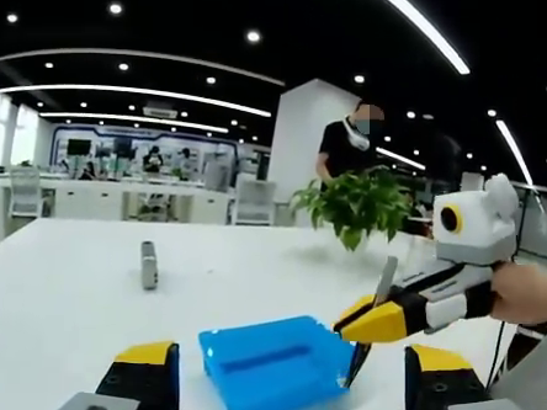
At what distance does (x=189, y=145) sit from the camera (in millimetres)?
5171

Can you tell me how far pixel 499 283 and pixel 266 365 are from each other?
28.5 centimetres

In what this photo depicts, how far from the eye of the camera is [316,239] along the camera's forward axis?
115.1cm

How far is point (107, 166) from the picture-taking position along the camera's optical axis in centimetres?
470.2

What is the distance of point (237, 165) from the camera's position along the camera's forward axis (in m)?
5.28

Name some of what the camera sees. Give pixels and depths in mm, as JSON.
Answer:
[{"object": "container", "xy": [264, 367], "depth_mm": 286}]

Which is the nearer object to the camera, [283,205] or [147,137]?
[283,205]

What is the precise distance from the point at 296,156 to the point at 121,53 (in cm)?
303.1

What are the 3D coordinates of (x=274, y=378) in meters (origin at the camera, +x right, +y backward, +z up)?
(-0.003, -0.267, -0.211)

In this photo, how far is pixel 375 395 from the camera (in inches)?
9.37

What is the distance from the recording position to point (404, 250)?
1155mm

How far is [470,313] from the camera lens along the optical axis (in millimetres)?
167

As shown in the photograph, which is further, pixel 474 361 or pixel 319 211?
pixel 319 211

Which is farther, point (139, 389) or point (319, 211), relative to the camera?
point (319, 211)

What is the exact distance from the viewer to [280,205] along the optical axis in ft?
10.35

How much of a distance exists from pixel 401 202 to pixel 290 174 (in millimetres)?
2833

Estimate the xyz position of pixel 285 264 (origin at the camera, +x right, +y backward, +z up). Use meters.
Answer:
(0.034, -0.754, -0.175)

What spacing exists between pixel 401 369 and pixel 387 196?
0.54 metres
